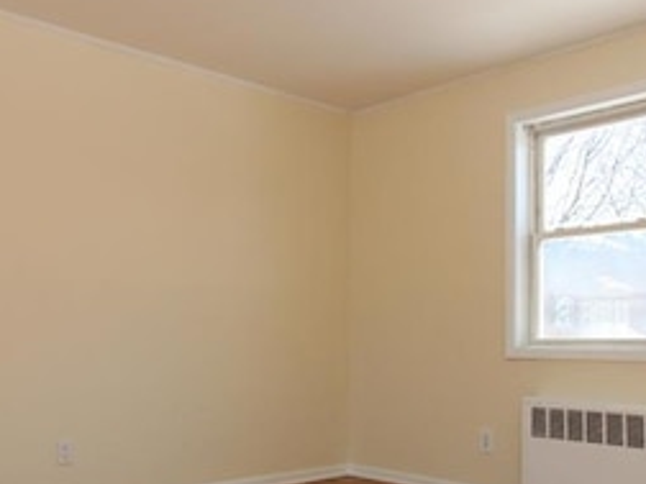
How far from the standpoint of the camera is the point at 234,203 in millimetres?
4975

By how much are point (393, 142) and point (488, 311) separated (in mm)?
1463

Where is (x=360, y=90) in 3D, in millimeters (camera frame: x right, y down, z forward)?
(252, -990, 5297)

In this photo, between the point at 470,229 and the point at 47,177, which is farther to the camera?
the point at 470,229

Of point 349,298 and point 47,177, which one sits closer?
point 47,177

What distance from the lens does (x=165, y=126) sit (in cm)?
466

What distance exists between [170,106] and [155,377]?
164 cm

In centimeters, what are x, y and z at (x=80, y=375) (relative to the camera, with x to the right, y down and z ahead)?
(-135, 75, 409)

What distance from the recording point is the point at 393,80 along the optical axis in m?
5.08

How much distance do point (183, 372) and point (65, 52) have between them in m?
1.91

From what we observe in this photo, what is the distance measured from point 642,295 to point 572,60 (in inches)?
55.2

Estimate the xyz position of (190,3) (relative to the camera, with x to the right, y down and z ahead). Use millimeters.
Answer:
(-659, -1157, 3962)

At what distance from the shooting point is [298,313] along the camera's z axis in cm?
524

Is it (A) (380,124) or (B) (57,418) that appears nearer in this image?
(B) (57,418)

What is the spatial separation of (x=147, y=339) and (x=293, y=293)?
1.20 meters

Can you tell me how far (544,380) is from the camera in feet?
14.2

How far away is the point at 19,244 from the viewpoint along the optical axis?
3952mm

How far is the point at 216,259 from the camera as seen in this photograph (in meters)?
4.82

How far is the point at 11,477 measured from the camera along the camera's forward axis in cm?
376

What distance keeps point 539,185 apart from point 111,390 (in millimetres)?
2847

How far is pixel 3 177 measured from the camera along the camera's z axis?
3.94 metres
